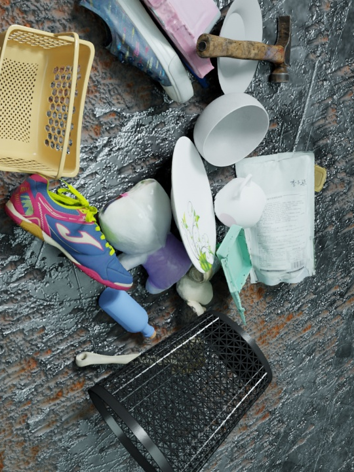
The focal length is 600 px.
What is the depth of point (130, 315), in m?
1.024
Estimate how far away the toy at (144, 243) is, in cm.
101.2
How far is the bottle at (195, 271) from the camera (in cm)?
110.7
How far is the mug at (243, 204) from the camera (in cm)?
108.9
